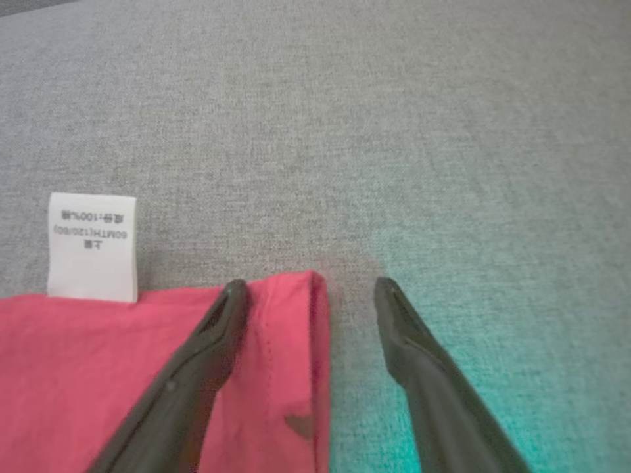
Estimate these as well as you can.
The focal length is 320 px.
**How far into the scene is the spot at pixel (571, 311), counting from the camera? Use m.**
0.100

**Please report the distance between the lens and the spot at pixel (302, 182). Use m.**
0.120

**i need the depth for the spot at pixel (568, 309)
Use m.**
0.100

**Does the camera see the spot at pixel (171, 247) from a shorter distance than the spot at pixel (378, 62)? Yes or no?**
Yes

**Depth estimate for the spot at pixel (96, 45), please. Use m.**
0.165

